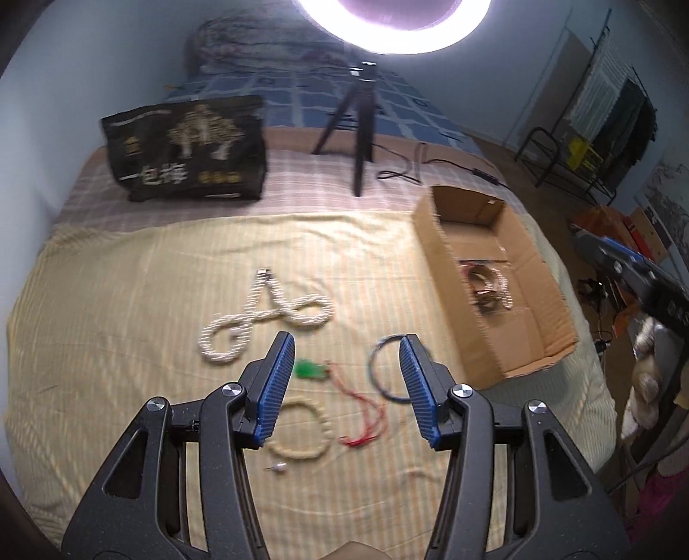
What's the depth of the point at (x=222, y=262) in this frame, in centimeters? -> Roughly 27.4 cm
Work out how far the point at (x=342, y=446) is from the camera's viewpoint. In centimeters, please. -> Roughly 19.6 cm
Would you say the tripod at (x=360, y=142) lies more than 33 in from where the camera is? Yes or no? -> No
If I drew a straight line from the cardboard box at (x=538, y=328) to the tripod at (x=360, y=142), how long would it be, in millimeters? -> Roughly 377 mm
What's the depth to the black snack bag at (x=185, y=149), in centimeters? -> Roughly 26.2 cm
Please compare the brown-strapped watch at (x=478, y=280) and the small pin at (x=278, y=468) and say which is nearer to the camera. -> The small pin
